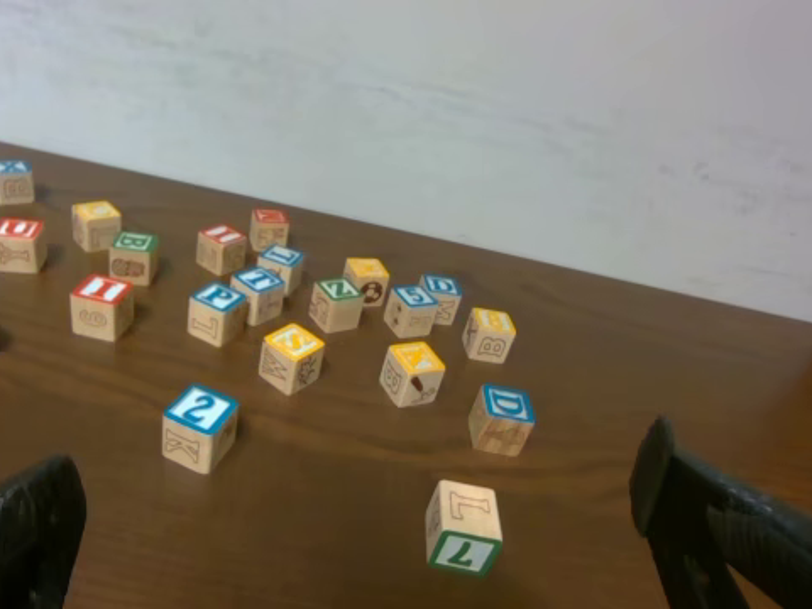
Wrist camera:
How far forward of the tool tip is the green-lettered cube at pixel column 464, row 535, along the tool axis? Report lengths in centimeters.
About 12.0 cm along the axis.
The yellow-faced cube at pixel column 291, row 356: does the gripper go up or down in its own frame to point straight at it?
In the gripper's frame, the vertical direction toward the yellow-faced cube at pixel column 291, row 356 is down.
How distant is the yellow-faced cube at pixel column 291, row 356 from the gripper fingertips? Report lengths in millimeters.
252 mm in a straight line.
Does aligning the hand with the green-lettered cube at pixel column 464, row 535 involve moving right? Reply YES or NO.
YES
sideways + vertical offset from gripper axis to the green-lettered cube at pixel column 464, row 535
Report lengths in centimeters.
Move the gripper 5.3 cm to the right and 13.9 cm down.
